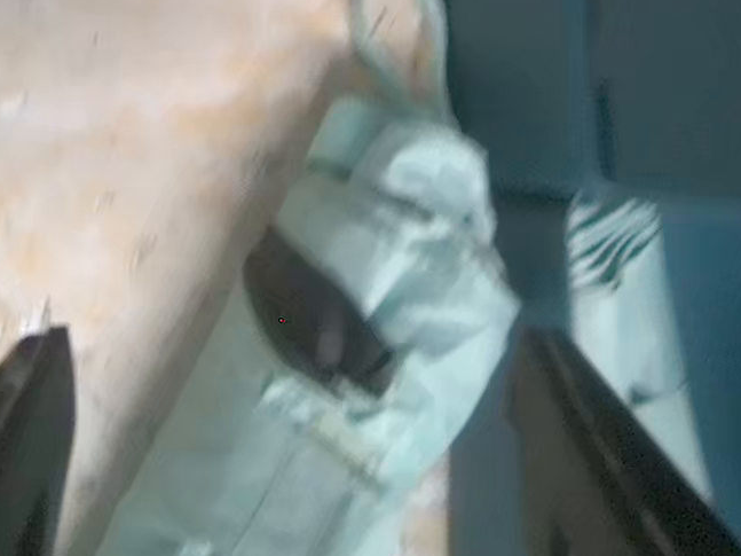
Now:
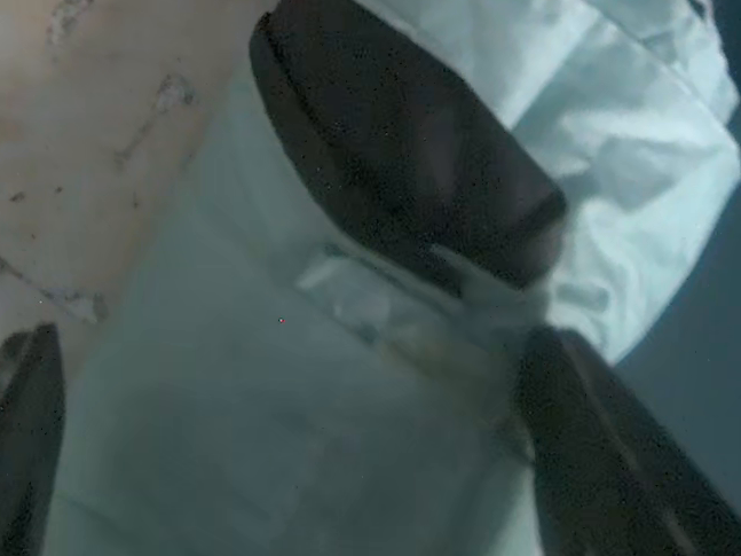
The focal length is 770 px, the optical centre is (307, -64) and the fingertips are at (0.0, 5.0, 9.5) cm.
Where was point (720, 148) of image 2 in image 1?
[486, 327]
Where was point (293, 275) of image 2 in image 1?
[259, 393]
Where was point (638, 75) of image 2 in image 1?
[440, 287]
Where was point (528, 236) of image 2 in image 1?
[376, 371]
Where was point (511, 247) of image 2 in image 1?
[369, 376]
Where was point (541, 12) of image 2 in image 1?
[379, 255]
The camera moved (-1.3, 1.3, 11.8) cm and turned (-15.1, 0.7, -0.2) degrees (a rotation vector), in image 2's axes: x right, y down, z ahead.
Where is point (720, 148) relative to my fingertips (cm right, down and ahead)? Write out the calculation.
Match in image 1: (486, 327)
Lens distortion: small
Corrected for the turn = (486, 327) rotated by (15.1, -0.7, 0.2) degrees = (460, 97)
Parallax in x = 460 - 720 = -260 px
Pixels from centre = 460 - 307 = 153 px
Depth = (focal length * move right - pixels from centre * move ahead) / parallax = (770 * (-1.3) - 153 * 11.8) / (-260) = (-1001 - 1805.4) / (-260) = -2806.4 / (-260) = 10.8 cm
Right of the camera: about 5.8 cm
Down from the camera: about 2.8 cm
From the fingertips = (right, down, depth) - fingertips = (5.8, 2.8, 10.8) - (0.0, 5.0, 9.5) = (5.8, -2.2, 1.3) cm
Would closing now pinch that exact spot? no
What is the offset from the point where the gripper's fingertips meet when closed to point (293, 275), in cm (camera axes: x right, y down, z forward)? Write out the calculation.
Match in image 1: (259, 393)
Lens distortion: small, but non-square pixels can throw off triangulation
Depth: about 9.7 cm
Right of the camera: about -0.2 cm
Down from the camera: about 4.0 cm
From the fingertips = (right, down, depth) - fingertips = (-0.2, 4.0, 9.7) - (0.0, 5.0, 9.5) = (-0.2, -1.0, 0.2) cm
Would closing now pinch that exact spot? maybe
